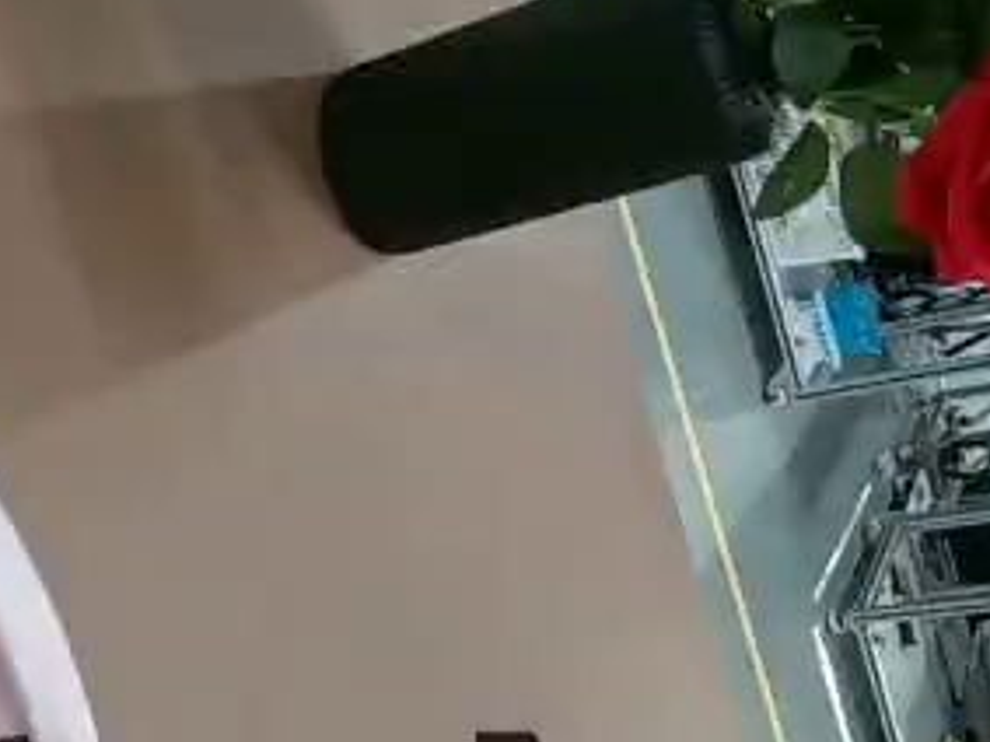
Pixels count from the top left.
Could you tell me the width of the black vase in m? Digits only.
0.090

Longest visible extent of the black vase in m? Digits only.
0.193

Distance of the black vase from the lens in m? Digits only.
0.558

